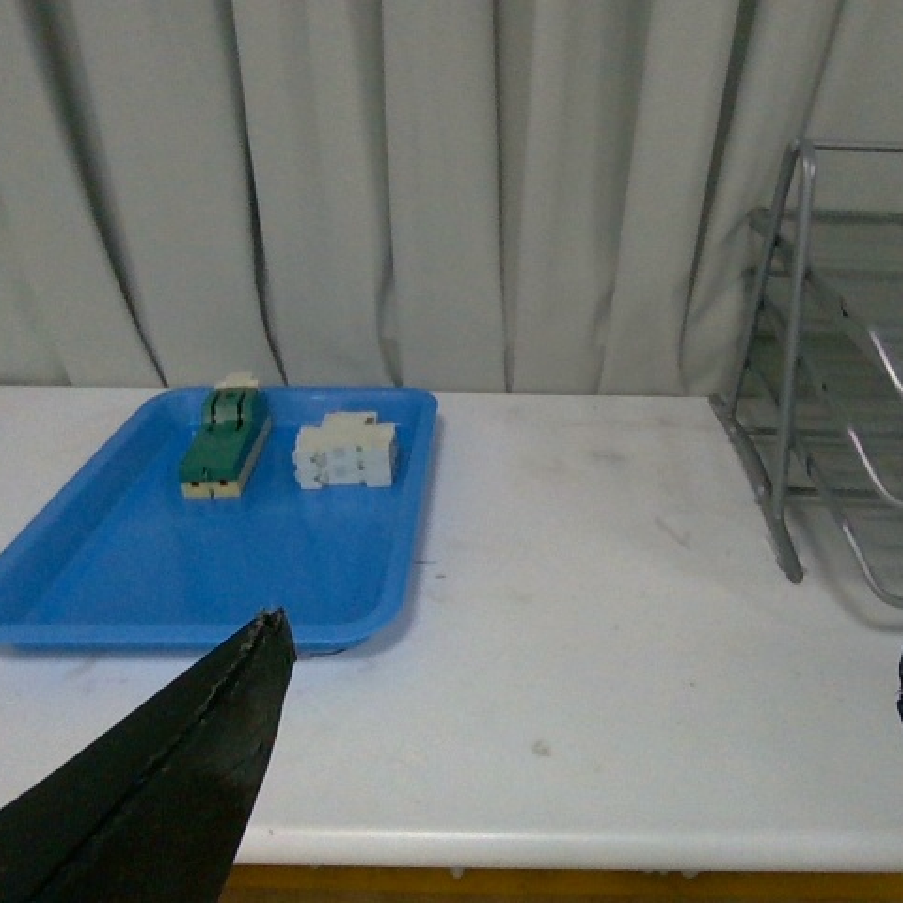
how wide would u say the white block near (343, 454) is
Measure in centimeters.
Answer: Looks like 7.9 centimeters.
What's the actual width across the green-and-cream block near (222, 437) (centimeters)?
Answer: That'd be about 5.5 centimeters.
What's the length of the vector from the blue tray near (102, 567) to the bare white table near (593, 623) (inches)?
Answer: About 13.6 inches apart.
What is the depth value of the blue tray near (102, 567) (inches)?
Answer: It's about 20.8 inches away.
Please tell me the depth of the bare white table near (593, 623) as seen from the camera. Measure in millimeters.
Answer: 480 millimeters.
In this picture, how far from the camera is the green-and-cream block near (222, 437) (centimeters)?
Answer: 61.7 centimeters or so.
